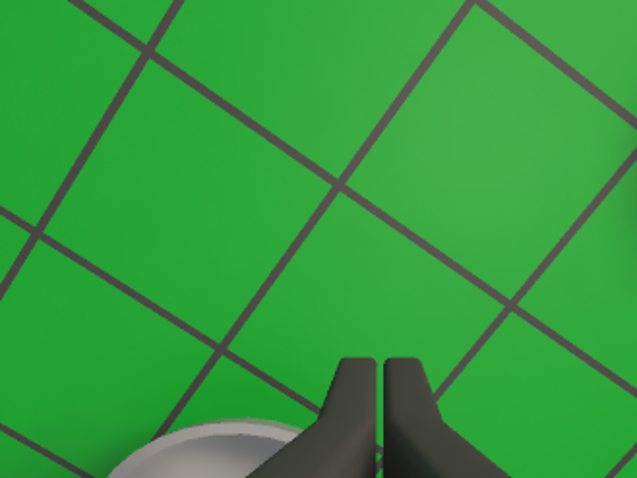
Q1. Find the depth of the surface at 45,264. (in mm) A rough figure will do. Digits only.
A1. 199

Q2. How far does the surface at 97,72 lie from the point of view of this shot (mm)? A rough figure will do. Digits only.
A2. 184

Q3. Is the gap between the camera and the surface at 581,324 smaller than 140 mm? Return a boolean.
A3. False

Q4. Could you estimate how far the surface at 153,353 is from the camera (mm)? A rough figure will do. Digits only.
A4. 203

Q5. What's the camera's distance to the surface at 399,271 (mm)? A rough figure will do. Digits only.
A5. 191

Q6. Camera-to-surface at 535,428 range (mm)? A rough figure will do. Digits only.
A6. 201

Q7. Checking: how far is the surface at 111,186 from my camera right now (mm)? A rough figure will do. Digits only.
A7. 191

